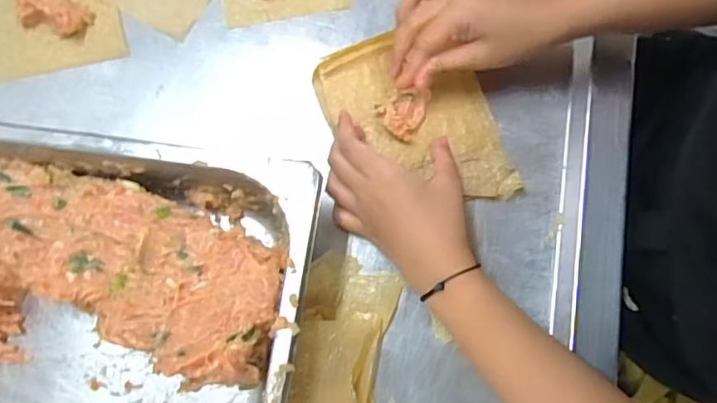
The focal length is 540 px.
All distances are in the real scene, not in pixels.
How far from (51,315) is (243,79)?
247 mm

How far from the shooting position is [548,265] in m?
0.421

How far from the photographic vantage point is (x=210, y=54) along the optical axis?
49.0cm

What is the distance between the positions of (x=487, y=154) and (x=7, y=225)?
1.215 feet

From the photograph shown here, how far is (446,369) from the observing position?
41.2 cm

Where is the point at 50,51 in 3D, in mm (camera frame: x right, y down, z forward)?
(-272, -132, 497)

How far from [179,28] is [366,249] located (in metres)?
0.262

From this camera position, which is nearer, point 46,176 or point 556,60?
point 46,176

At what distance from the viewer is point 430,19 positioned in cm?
40.9

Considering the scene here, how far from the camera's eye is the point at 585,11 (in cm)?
39.2

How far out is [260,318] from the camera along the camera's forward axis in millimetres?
376

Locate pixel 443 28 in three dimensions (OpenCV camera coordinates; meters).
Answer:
(0.064, -0.128, 0.404)

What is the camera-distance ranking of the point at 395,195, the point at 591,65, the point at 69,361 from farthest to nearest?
the point at 591,65 > the point at 69,361 > the point at 395,195

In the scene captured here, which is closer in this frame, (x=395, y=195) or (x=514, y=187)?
(x=395, y=195)

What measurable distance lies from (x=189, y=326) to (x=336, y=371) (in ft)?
0.364

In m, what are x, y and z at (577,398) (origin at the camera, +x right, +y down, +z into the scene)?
(0.141, 0.126, 0.333)

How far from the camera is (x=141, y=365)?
16.46 inches

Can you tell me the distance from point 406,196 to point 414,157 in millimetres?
77

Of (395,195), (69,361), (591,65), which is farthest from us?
(591,65)

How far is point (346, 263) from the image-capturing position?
42.8 centimetres

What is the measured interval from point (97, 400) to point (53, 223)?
0.451 ft

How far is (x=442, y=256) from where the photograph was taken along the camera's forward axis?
14.21 inches
